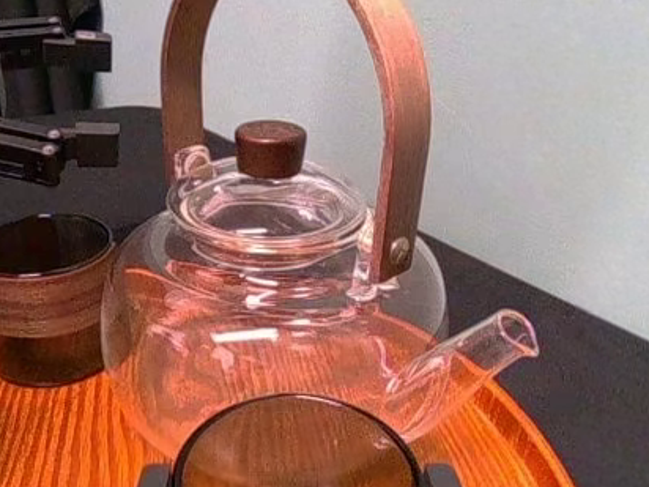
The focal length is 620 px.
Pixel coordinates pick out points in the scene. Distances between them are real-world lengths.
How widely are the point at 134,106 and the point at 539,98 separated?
1.901ft

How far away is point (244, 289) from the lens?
0.218 m

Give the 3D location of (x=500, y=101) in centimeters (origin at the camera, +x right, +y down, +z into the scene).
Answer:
(11.1, -8.9, 41.2)

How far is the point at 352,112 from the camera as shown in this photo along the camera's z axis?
0.526 m

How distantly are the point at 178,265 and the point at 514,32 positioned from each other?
271mm

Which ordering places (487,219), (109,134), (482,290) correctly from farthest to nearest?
1. (487,219)
2. (482,290)
3. (109,134)

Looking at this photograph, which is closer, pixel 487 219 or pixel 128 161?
pixel 487 219

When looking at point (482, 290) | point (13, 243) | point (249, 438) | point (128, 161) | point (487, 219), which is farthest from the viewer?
point (128, 161)

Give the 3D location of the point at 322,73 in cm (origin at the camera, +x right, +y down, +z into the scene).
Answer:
(-0.3, -14.5, 54.5)

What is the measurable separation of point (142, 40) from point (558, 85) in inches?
23.68

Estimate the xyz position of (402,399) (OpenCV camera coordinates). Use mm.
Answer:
(27, 54, 212)

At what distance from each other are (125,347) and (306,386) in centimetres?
7.6

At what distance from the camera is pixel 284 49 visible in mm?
582

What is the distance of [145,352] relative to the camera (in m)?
0.226

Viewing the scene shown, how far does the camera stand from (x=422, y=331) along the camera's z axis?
0.735 ft

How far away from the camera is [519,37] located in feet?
1.286

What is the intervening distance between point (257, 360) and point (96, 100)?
2.976ft

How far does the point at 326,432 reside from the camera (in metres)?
0.188

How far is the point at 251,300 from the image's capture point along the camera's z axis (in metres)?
0.216

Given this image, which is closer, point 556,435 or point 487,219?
point 556,435

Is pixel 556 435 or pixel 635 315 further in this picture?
pixel 635 315

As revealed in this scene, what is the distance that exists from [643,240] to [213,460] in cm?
28.3

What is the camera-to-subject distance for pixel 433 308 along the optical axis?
0.764 ft
